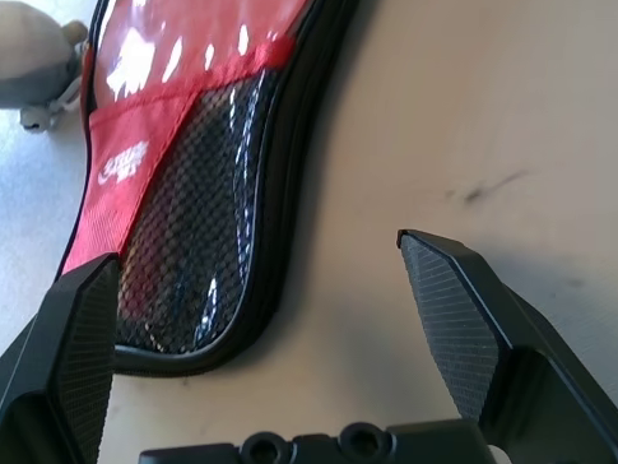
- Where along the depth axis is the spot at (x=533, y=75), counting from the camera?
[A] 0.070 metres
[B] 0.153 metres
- B
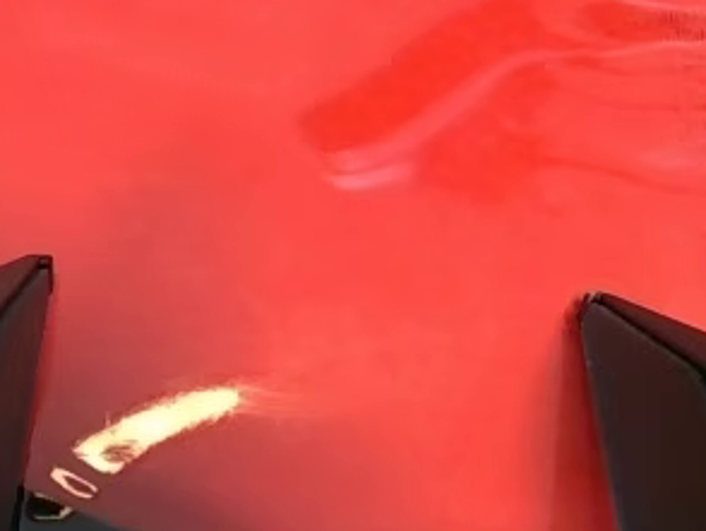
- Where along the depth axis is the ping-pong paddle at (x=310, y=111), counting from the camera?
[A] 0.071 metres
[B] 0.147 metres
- B
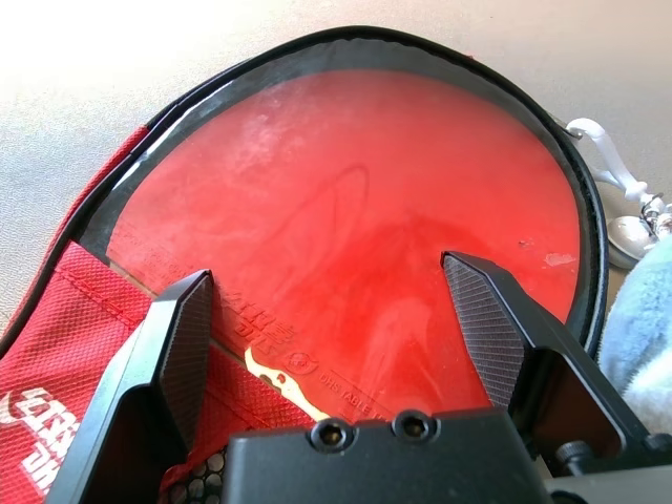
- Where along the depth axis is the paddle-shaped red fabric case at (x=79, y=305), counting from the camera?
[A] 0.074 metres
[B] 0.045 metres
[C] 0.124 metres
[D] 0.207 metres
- C
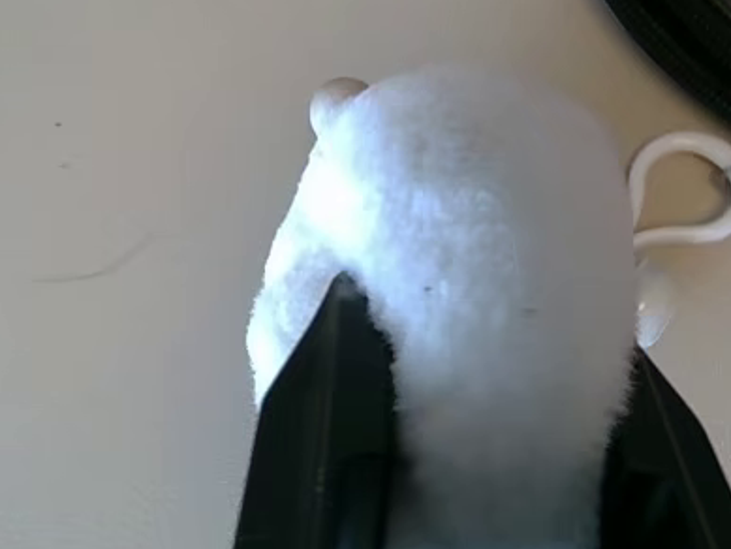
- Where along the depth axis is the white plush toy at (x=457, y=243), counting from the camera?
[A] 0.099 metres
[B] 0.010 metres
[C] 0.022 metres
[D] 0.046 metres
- A
